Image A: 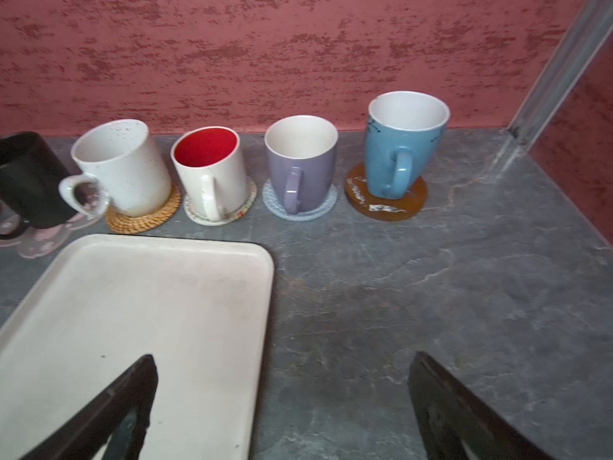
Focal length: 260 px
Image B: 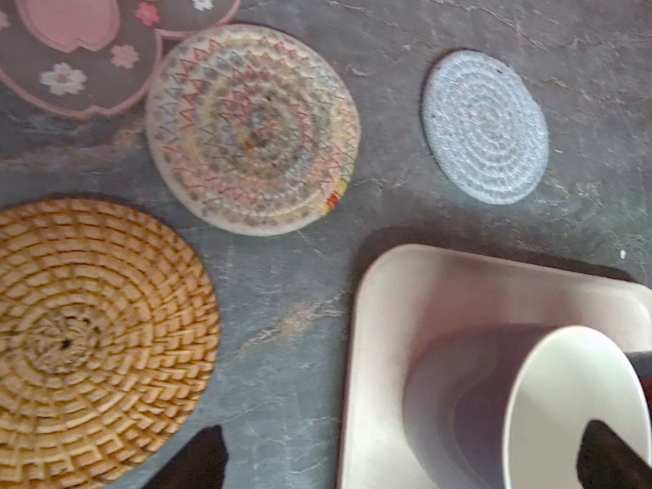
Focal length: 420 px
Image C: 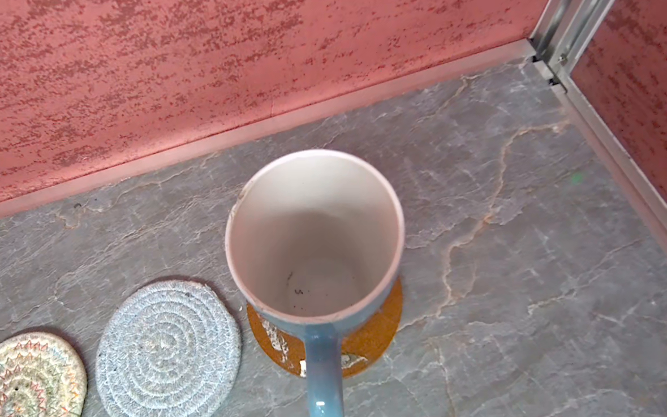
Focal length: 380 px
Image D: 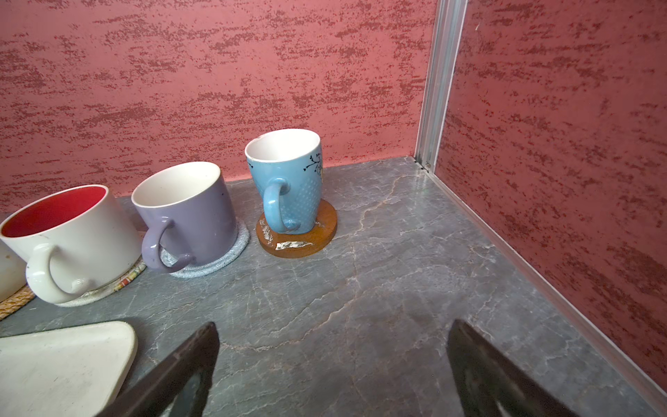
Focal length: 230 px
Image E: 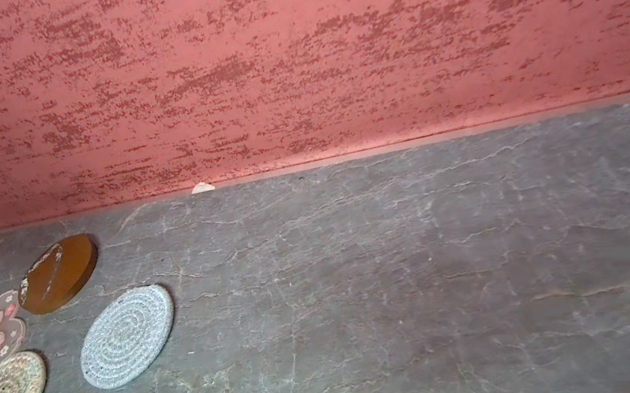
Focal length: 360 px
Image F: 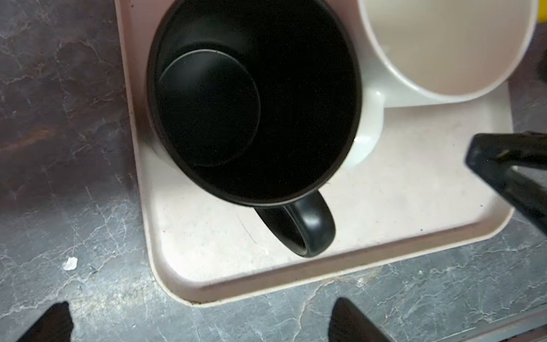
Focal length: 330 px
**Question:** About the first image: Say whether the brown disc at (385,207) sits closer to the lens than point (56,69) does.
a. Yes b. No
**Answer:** a

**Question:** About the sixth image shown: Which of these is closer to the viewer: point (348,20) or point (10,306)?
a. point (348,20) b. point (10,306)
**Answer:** a

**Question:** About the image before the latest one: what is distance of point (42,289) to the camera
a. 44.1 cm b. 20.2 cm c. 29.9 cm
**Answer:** a

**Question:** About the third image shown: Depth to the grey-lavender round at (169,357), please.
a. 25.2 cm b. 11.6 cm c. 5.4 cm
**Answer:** a

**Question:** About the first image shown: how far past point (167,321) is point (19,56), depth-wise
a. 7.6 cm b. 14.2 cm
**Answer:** b

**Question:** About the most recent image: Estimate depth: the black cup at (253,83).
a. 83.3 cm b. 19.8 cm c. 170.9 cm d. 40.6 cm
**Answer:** b

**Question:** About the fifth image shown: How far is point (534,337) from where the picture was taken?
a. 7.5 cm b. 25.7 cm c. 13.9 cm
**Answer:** b

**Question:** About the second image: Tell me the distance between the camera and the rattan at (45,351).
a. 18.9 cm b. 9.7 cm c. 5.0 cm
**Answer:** a

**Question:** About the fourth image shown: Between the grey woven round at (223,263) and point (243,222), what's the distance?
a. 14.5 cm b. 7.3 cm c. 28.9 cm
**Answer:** b

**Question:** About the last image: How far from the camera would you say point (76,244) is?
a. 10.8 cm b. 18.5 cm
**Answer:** b

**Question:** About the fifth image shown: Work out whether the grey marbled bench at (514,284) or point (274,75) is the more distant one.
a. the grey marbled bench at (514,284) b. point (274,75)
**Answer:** b

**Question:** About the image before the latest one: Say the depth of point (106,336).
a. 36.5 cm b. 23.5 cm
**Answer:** a

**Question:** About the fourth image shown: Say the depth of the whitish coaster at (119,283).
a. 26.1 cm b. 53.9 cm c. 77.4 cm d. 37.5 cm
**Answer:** a

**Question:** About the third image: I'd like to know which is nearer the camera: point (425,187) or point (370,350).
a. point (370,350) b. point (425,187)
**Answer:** a

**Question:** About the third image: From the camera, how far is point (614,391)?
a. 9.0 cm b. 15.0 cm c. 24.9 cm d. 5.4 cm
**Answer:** c

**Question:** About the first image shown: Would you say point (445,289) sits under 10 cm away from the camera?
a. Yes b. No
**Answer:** b

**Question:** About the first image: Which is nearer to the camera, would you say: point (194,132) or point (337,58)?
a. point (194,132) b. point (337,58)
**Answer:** a

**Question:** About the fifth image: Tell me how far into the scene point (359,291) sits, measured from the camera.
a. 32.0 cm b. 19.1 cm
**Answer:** a

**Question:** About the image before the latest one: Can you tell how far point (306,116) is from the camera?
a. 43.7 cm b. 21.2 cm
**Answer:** a

